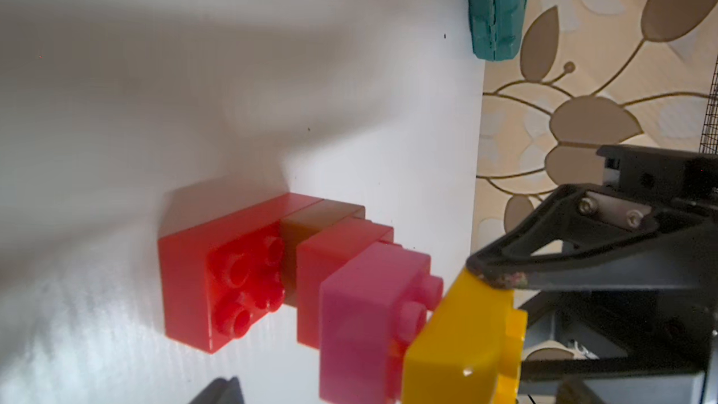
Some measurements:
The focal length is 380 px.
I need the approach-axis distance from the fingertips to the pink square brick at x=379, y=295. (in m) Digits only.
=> 0.012
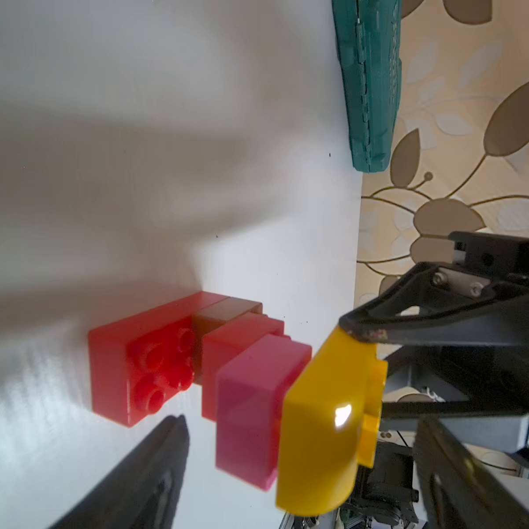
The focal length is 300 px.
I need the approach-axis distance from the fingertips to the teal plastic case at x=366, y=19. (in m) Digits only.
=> 0.316
